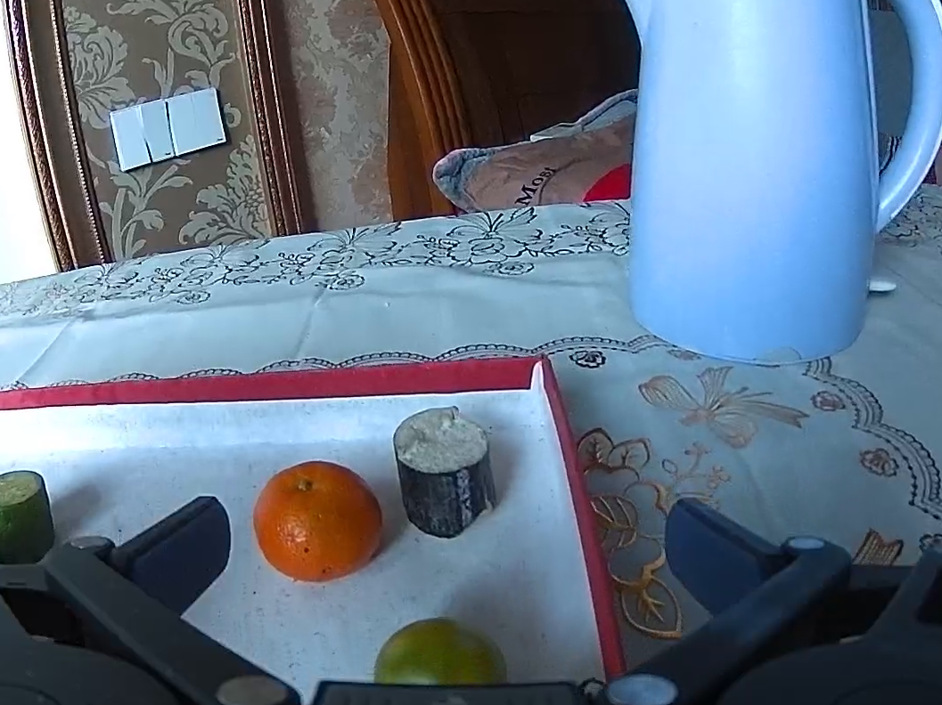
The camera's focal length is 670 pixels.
If the frame stays fixed, which way must the picture move to put the light blue kettle in the centre, left or right?
Answer:
Left.
To make the green citrus as far from the camera as the light blue kettle, which way would the green citrus need to move, toward the camera or away from the camera?
Answer:
Away from the camera.
Would choosing the light blue kettle be an error if the request was for whichever of the light blue kettle and the cane stub is further left in the image?
Answer:
Yes.
When packing a bag, which of the light blue kettle or the cane stub is the less bulky item to fit in?
Answer:
The cane stub.
Would a depth camera at this viewpoint give the light blue kettle a lesser depth reading than the green citrus?
Answer:
No.
If a lid made to fit the cane stub were put over the light blue kettle, would it be too small?
Answer:
Yes.
